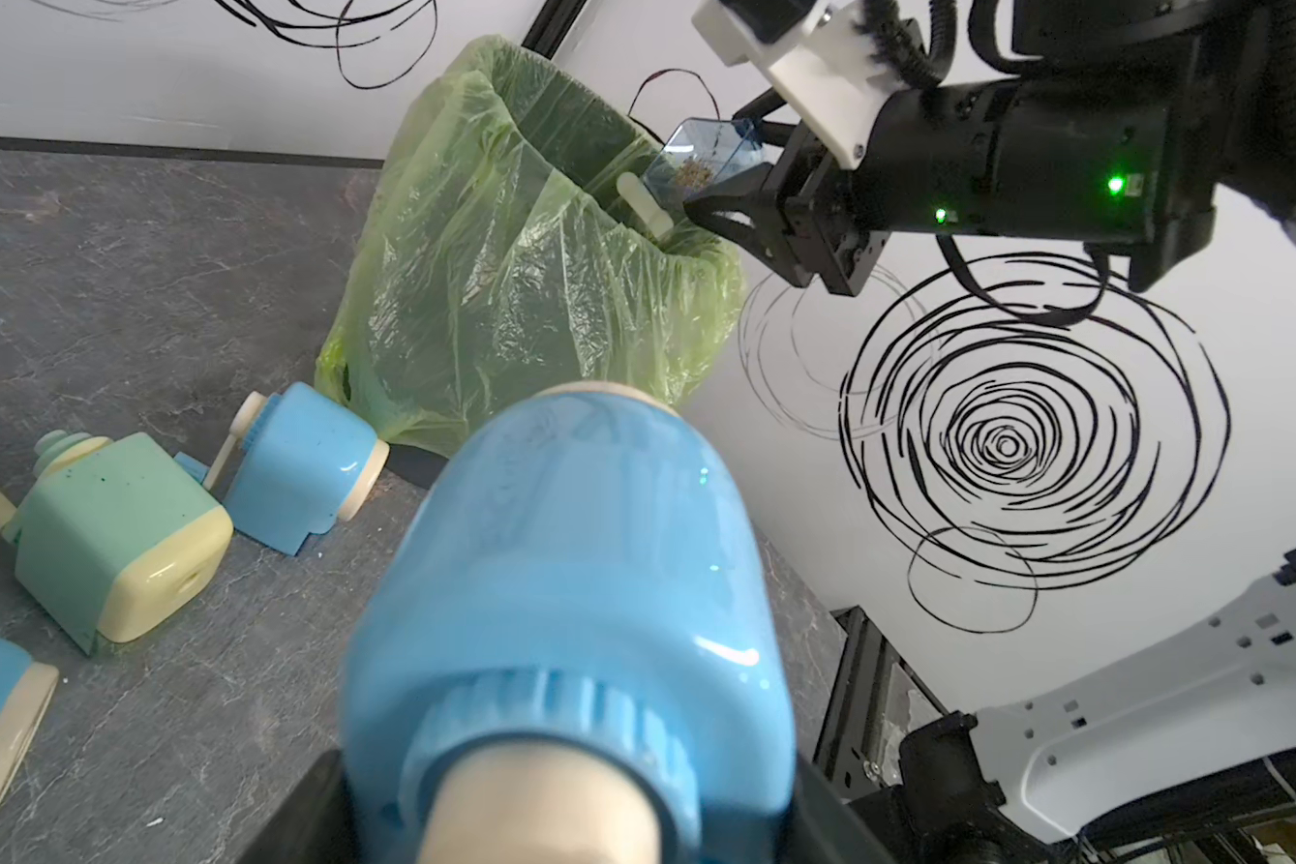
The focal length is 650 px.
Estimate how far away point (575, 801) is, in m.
0.062
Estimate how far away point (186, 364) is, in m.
0.429
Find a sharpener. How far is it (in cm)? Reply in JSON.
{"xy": [577, 574], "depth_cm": 7.1}
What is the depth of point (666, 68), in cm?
75.2
